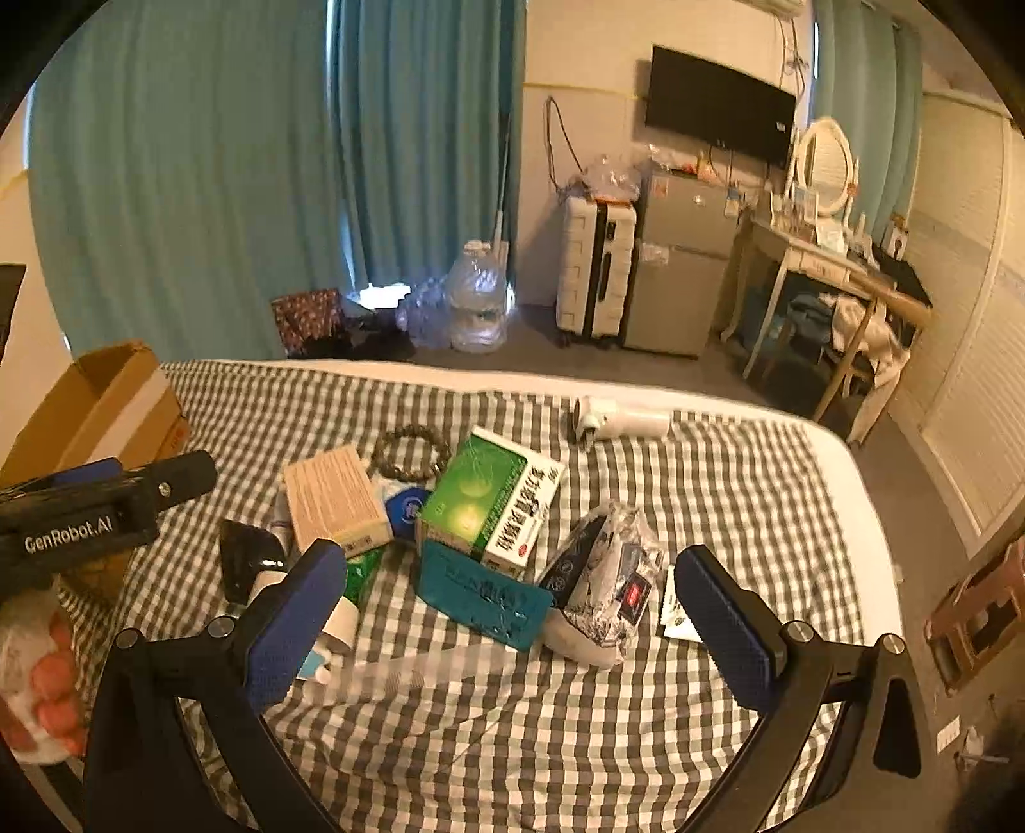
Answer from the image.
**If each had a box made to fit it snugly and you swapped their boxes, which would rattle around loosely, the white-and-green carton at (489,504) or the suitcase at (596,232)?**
The white-and-green carton

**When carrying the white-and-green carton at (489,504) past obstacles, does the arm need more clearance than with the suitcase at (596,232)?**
No

